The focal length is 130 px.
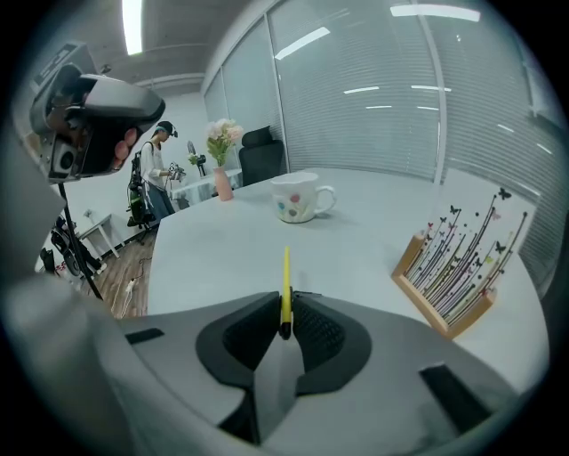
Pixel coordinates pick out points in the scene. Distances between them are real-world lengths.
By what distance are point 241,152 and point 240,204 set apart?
1.144m

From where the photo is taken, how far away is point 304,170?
87.8 cm

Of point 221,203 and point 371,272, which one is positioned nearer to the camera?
point 371,272

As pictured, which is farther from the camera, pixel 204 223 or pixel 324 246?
pixel 204 223

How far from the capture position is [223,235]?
28.1 cm

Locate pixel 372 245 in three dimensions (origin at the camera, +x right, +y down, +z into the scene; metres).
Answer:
(0.139, 0.031, 0.193)

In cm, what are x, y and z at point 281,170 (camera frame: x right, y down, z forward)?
(-4.1, -54.6, 126.5)

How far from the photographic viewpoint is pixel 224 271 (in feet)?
0.624

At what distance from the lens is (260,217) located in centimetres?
33.0

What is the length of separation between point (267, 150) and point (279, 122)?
282mm

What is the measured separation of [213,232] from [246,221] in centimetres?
8.4

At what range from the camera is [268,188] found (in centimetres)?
57.1

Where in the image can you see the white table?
[222, 240]

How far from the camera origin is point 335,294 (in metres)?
0.138

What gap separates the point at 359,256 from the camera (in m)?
0.180

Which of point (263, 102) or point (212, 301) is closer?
point (212, 301)

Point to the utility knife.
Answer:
(286, 283)

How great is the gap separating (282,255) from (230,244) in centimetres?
11.0

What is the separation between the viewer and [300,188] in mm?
235
